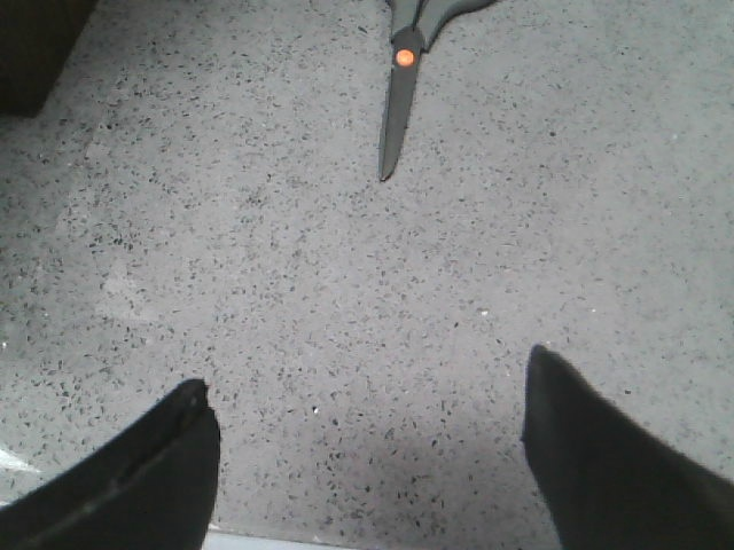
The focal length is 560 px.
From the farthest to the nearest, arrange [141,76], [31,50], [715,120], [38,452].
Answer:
[715,120] → [141,76] → [31,50] → [38,452]

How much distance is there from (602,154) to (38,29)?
29.2 cm

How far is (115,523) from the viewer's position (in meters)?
0.073

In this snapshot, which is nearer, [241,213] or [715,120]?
[241,213]

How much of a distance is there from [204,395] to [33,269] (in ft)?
0.585

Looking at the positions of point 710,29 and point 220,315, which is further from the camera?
point 710,29

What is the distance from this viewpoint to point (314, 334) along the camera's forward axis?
9.71 inches

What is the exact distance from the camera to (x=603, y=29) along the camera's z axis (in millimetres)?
361

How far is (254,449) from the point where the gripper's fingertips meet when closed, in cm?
12.3

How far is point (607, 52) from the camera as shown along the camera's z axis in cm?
35.1

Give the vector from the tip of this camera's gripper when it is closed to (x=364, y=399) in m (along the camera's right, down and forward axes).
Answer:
(-0.003, 0.026, 0.120)

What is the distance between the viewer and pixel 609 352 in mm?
260

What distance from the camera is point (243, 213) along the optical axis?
0.882ft

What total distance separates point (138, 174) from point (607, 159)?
24.5cm

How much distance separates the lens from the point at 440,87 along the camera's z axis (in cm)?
32.1

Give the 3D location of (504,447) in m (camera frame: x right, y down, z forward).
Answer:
(0.058, 0.077, 0.235)

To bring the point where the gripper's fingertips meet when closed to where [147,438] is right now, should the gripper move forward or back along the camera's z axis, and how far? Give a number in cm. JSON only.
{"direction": "back", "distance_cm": 2.8}

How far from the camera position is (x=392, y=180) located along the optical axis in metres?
0.288

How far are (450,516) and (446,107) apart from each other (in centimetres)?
20.8

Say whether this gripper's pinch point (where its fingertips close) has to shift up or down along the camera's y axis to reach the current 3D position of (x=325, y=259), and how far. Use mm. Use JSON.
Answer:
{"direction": "up", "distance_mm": 33}

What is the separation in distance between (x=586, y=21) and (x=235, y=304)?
0.286 metres

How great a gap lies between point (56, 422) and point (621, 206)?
280mm

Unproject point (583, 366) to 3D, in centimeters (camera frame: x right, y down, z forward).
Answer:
(9.9, 4.7, 25.5)

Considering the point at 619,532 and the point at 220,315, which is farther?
the point at 220,315

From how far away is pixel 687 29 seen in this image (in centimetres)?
37.2

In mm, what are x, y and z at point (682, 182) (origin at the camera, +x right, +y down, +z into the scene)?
(174, -43, 311)

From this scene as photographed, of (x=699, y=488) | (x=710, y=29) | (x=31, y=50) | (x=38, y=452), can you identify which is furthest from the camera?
(x=710, y=29)
